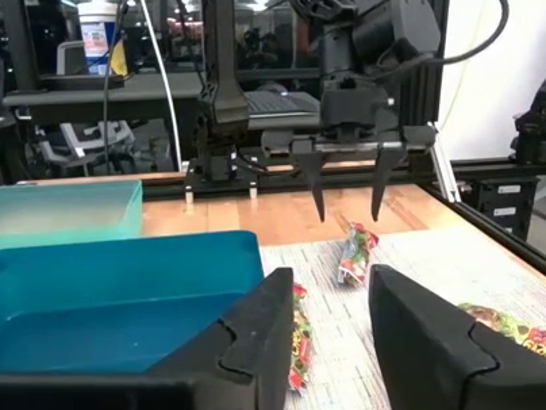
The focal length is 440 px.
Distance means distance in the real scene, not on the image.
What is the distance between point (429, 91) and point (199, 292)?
582 mm

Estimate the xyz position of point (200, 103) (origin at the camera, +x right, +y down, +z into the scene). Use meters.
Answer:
(-0.116, -0.164, 0.715)

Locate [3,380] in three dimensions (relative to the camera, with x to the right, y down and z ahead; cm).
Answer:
(-2.2, 1.4, 3.5)

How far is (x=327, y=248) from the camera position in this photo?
23.28 inches

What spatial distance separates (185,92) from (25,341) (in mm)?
795

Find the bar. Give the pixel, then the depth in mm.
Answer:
(356, 253), 523 mm

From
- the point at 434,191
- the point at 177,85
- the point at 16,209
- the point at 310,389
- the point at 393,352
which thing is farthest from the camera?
the point at 177,85

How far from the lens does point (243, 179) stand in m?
0.797

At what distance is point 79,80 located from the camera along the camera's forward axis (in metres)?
1.180

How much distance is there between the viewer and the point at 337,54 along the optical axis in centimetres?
48.4

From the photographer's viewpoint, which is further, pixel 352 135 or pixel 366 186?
pixel 366 186

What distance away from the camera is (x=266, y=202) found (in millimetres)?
768

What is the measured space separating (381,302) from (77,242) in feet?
1.486

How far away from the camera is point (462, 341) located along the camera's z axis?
2.56 inches

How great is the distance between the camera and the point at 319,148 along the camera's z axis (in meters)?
0.470

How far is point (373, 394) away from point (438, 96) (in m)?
0.617

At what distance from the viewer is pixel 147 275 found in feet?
1.482

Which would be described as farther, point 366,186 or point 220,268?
point 366,186
